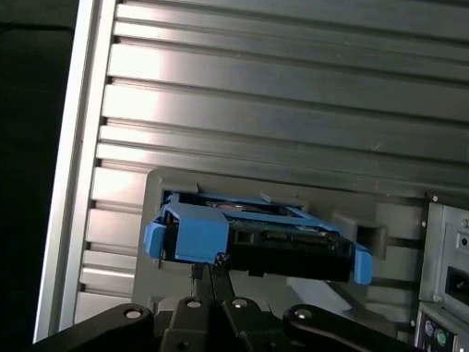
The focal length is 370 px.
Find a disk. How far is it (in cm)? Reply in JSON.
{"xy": [261, 232], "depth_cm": 19.3}
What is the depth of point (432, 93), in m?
0.35
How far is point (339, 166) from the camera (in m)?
0.35
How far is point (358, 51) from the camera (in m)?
0.35
